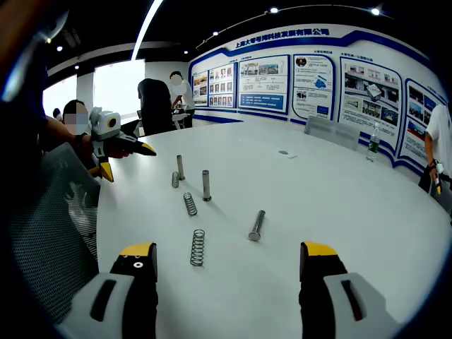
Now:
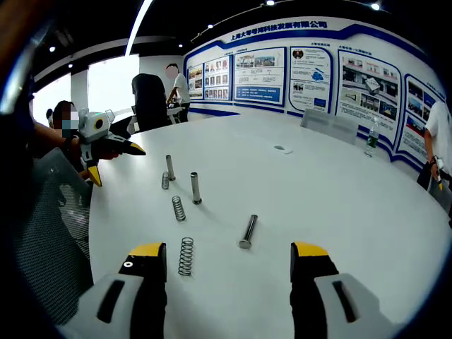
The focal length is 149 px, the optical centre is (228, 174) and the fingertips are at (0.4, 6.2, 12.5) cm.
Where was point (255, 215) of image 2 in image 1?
[263, 211]
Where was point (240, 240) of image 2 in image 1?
[249, 232]
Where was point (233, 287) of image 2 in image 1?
[243, 277]
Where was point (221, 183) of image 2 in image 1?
[229, 183]
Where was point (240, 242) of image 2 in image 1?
[250, 234]
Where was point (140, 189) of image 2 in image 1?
[150, 188]
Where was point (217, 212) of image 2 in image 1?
[226, 209]
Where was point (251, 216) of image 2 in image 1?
[259, 211]
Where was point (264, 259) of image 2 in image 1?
[272, 251]
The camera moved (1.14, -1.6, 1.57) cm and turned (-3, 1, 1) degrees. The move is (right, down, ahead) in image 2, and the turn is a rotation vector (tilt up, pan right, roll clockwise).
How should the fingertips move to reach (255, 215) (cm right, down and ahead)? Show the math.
Same point in image 1: (263, 211)
Lens distortion: small
With the camera's turn undone = (263, 211) rotated by (3, -1, -1) degrees = (260, 202)
Parallax in y = 202 - 215 = -13 px
Pixels from centre = 202 - 174 = 28 px
Depth = (focal length · move down - pixels from centre · move ahead) / parallax = (149 · (-1.6) - 28 · 1.57) / (-13) = (-238.4 - 43.96) / (-13) = -282.36 / (-13) = 21.7 cm
Right of the camera ≈ 4.1 cm
Down from the camera ≈ 6.3 cm
Offset = (right, down, depth) - fingertips = (4.1, 6.3, 21.7) - (0.4, 6.2, 12.5) = (3.7, 0.1, 9.2) cm
Between the fingers? no
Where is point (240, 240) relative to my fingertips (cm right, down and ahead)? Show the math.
Same point in image 1: (249, 232)
Lens distortion: small
With the camera's turn undone = (249, 232) rotated by (3, -1, -1) degrees = (247, 223)
Parallax in y = 223 - 240 = -17 px
Pixels from centre = 223 - 174 = 49 px
Depth = (focal length · move down - pixels from centre · move ahead) / parallax = (149 · (-1.6) - 49 · 1.57) / (-17) = (-238.4 - 76.93) / (-17) = -315.33 / (-17) = 18.5 cm
Right of the camera ≈ 1.6 cm
Down from the camera ≈ 8.8 cm
Offset = (right, down, depth) - fingertips = (1.6, 8.8, 18.5) - (0.4, 6.2, 12.5) = (1.2, 2.6, 6.0) cm
Between the fingers? no
